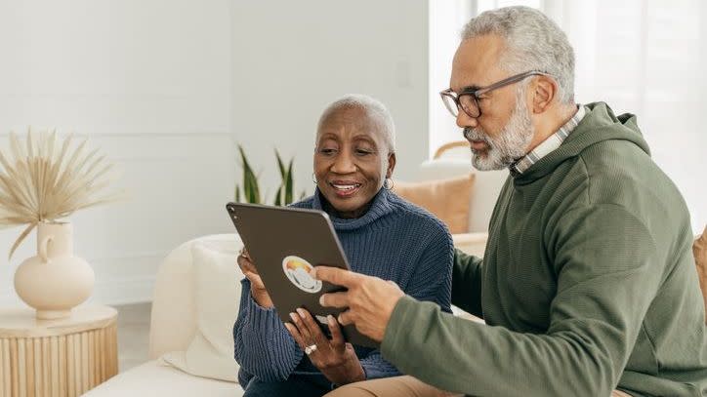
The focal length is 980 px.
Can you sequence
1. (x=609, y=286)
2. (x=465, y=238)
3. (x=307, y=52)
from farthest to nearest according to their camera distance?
(x=307, y=52) → (x=465, y=238) → (x=609, y=286)

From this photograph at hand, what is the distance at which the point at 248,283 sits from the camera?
2.00 metres

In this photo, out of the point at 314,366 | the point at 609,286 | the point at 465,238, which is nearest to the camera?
the point at 609,286

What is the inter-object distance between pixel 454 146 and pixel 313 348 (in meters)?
2.68

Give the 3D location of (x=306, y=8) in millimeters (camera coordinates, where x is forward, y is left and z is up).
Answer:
(5551, 267, 1074)

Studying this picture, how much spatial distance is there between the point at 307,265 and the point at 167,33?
4356 millimetres

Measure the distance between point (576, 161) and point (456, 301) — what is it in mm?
578

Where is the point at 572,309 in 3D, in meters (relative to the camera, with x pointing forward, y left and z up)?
(1.42, -0.32, -0.16)

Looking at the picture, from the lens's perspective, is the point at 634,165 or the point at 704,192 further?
the point at 704,192

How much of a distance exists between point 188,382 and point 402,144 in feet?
9.04

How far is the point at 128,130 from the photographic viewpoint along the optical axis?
5.58 meters

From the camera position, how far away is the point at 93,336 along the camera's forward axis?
2.79 m

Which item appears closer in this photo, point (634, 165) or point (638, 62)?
point (634, 165)

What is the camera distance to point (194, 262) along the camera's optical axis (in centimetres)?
260

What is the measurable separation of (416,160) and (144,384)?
2.76 meters

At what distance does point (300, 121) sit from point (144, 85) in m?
0.92

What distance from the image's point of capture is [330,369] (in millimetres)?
1842

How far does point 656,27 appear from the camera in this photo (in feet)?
11.7

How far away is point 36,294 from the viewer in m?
2.78

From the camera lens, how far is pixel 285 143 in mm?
5707

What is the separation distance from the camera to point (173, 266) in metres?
2.68

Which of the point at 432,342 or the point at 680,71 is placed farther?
the point at 680,71

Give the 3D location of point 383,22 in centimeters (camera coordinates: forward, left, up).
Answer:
(515, -16, 92)
